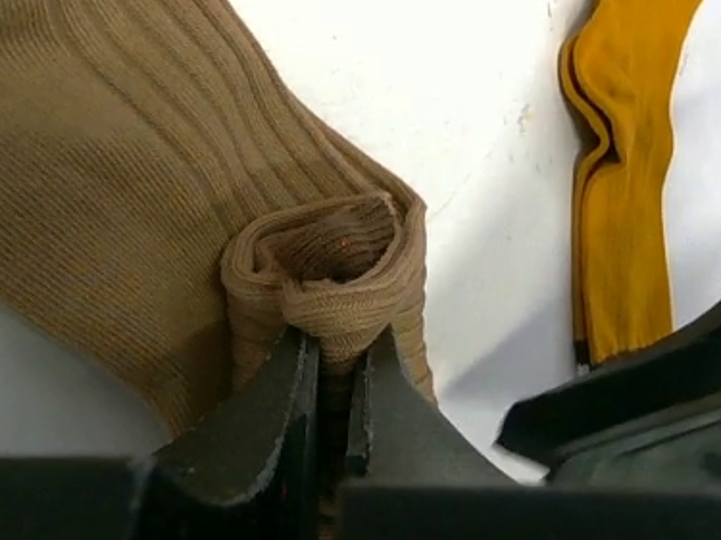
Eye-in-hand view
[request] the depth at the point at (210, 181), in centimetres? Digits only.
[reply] 15
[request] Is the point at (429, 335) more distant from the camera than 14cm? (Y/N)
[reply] Y
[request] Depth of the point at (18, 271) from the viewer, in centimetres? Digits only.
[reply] 13
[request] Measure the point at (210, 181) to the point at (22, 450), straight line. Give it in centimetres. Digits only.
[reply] 6
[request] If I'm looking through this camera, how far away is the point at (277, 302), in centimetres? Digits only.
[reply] 14
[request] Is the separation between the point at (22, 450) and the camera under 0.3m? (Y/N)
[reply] Y
